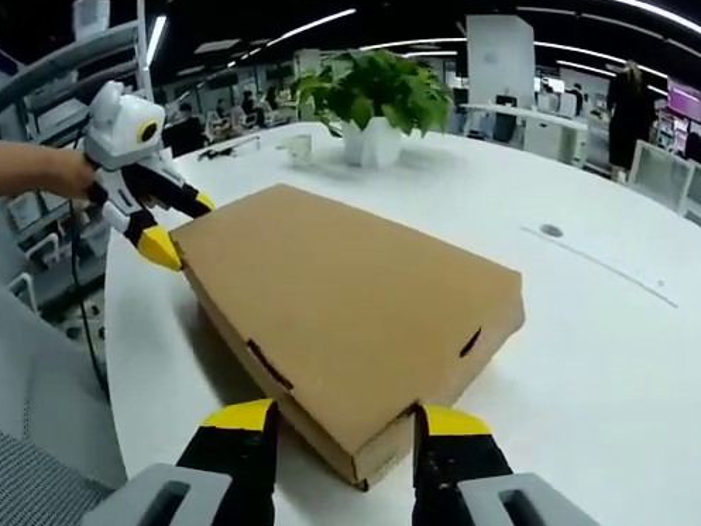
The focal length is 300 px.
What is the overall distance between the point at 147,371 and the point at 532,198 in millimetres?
678

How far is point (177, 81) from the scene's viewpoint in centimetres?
473.6

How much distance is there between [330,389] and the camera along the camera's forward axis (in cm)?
11.9

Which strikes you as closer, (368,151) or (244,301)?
(244,301)

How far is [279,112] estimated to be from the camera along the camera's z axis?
4.986m

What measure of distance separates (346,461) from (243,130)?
19.846 ft

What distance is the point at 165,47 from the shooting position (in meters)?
3.567

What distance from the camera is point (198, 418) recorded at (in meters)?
0.195

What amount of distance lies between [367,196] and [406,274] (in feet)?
1.286

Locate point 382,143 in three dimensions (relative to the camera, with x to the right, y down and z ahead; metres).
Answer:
(0.078, -0.283, 0.663)

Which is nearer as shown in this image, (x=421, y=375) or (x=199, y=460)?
(x=199, y=460)

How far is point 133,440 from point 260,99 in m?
6.306

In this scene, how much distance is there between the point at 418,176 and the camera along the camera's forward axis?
633 millimetres

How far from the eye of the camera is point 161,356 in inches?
9.85

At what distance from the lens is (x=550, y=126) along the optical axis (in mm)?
2197

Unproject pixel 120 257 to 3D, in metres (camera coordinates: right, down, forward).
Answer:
(-0.432, -0.012, 0.441)

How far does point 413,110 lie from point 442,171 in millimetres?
159

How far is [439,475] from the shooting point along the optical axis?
2.41 inches

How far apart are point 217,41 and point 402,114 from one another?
598.9 cm

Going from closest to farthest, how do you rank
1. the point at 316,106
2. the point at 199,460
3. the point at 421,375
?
the point at 199,460
the point at 421,375
the point at 316,106

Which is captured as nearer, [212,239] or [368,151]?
[212,239]

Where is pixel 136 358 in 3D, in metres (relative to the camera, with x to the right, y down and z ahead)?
(-0.227, 0.102, 0.245)

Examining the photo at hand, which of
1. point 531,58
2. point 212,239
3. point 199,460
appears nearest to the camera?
point 199,460
